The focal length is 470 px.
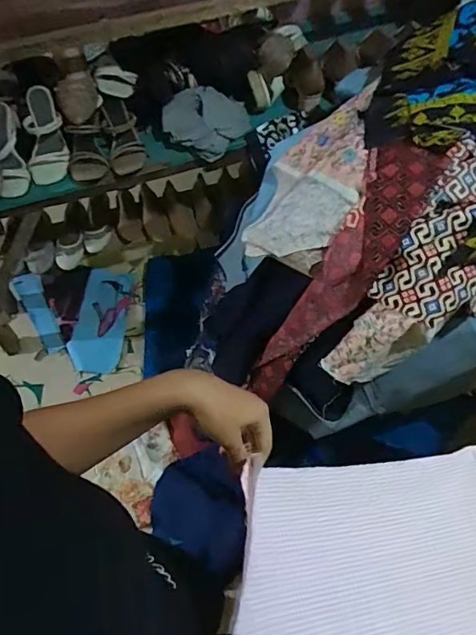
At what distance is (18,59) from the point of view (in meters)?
1.084

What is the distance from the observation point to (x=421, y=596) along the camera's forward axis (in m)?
0.583

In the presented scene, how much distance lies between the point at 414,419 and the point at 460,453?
1.342ft

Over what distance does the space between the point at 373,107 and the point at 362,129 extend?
0.180ft

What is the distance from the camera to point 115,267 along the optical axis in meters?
1.767

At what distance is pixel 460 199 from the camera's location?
703 millimetres

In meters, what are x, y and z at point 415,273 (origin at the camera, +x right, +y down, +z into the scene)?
(0.273, -0.067, 0.717)

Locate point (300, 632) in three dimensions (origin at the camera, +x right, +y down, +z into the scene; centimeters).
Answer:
(6.4, 32.1, 47.4)

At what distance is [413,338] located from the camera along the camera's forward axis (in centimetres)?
77.7

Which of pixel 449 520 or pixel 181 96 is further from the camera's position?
pixel 181 96

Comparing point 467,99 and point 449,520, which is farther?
point 467,99

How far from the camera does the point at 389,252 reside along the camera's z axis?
735 millimetres

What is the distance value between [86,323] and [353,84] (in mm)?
1110

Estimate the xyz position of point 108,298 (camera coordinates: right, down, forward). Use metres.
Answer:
(-0.471, -0.069, 1.694)

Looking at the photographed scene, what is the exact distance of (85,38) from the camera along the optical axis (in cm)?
99.4

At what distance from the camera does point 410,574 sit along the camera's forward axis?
0.589 meters

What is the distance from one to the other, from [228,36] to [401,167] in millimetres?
809

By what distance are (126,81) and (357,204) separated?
73.2cm

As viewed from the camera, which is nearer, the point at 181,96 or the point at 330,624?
the point at 330,624

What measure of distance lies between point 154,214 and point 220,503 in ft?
2.994

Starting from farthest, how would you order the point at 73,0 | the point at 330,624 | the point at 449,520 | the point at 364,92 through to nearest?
the point at 73,0 → the point at 364,92 → the point at 449,520 → the point at 330,624

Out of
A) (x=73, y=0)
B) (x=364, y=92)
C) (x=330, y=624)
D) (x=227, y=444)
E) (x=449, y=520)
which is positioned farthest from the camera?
(x=73, y=0)

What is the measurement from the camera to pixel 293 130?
1.091 meters
